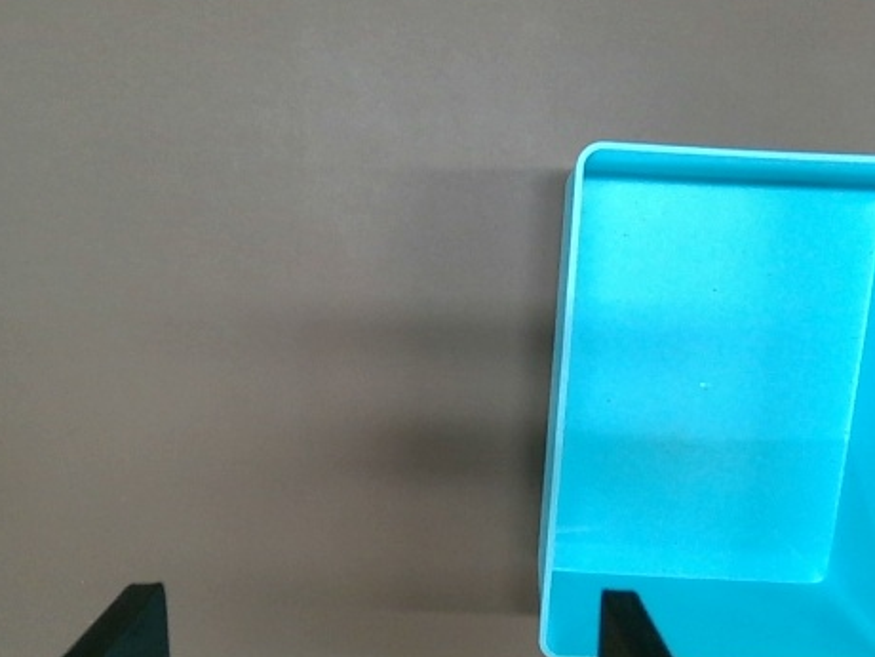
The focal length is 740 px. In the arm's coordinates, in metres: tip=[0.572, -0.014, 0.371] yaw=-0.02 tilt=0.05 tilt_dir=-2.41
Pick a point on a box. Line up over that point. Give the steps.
Box: at (769, 322)
Spot straight below the gripper: (436, 345)
Offset right in the picture ≈ 0.240 m
Offset up in the picture ≈ 0.016 m
Picture right, in the arm's axes = (cos(yaw), sin(yaw)) = (cos(-0.02), sin(-0.02)) = (1.000, -0.020)
Picture up, in the arm's axes = (-sin(yaw), cos(yaw)) = (0.020, 1.000)
Move = offset right × picture right + offset up × picture up = 0.240 × (1.000, -0.020) + 0.016 × (0.020, 1.000) = (0.240, 0.011) m
Goal = tip + move = (0.572, -0.014) + (0.240, 0.011) = (0.812, -0.003) m
Distance to move = √(0.240² + 0.011²) = 0.240 m
Already lined up (within 0.02 m)? 0.240 ≥ 0.02, so no
